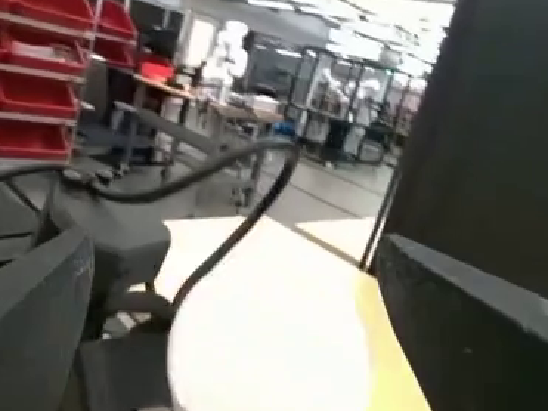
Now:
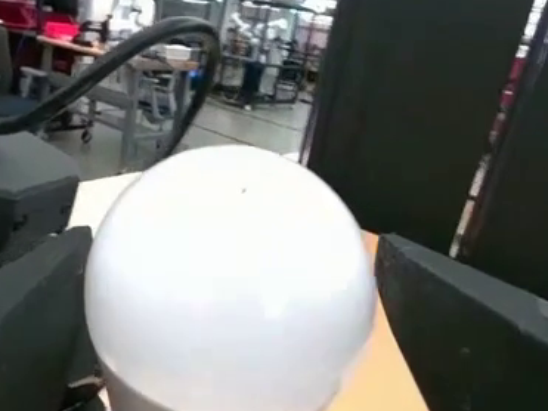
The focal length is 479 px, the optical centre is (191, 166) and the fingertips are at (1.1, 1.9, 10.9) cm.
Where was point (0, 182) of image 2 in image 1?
[111, 241]
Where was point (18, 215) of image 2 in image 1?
[121, 268]
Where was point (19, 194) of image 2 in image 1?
[125, 252]
